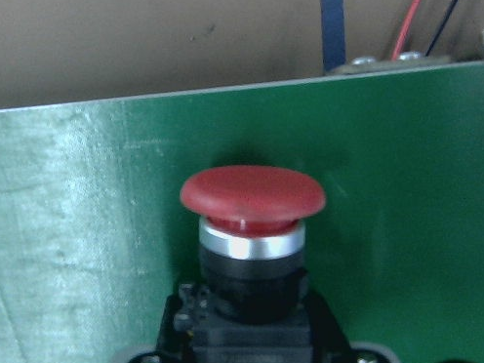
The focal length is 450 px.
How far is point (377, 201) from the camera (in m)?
0.161
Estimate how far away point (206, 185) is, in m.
0.137
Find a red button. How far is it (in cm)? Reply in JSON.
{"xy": [246, 200], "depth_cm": 12.9}
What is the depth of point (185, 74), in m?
0.230
